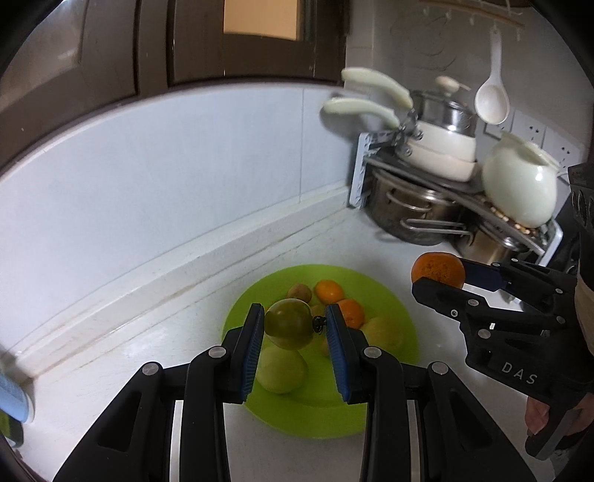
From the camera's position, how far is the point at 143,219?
224mm

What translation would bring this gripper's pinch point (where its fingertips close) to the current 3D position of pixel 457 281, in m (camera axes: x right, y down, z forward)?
(0.116, -0.013, 0.001)

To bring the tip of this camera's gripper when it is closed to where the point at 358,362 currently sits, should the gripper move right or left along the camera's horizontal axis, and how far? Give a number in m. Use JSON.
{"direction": "right", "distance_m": 0.025}

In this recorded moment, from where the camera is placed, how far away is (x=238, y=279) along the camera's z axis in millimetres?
324

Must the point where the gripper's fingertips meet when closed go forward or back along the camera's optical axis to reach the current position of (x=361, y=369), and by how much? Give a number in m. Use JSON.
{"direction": "back", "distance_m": 0.055}

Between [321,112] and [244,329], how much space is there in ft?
1.15

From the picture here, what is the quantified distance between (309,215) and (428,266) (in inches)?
11.54

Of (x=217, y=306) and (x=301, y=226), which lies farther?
(x=301, y=226)

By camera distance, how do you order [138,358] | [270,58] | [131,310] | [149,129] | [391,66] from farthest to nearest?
[391,66] > [270,58] > [131,310] > [138,358] > [149,129]

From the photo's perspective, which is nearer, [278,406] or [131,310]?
[278,406]

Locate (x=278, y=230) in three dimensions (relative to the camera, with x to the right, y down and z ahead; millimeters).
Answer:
(-26, -35, 377)

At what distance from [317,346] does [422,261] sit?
0.498ft

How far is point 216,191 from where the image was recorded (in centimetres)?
27.8

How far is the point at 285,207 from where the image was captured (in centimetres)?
38.2

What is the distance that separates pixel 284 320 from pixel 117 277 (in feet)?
0.82

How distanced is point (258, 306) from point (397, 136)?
40.8 centimetres

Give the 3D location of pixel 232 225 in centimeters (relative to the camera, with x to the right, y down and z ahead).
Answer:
(-9.1, -3.7, 32.5)

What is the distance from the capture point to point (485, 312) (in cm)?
8.4

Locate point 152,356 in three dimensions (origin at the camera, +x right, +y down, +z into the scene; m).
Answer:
(-0.172, 0.128, 0.217)

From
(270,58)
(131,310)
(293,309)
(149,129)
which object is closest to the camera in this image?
(293,309)

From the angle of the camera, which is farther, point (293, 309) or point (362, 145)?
point (362, 145)

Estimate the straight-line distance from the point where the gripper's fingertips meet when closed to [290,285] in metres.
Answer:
0.17

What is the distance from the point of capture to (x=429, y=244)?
0.39 meters

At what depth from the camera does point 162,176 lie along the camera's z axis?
8.52 inches

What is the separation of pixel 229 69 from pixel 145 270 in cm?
30.5

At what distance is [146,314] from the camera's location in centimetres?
26.2

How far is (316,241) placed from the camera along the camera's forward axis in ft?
1.30
